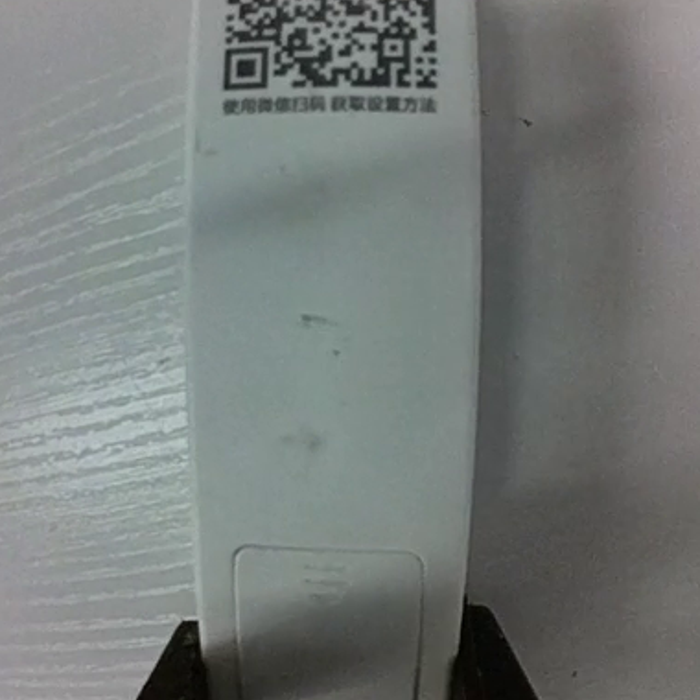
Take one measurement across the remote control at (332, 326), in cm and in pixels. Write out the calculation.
Real size ≈ 3.4 cm
Edge pixels: (188, 326), (479, 326)
Apparent size = 479 - 188 = 291 px
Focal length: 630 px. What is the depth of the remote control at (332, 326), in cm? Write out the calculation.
Depth = focal length × real size / apparent size = 630 × 3.4 / 291 = 7.4 cm
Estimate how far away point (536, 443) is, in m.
0.09
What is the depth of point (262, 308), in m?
0.07
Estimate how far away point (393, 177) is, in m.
0.07
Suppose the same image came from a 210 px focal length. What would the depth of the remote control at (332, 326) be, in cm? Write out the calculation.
Depth = focal length × real size / apparent size = 210 × 3.4 / 291 = 2.5 cm
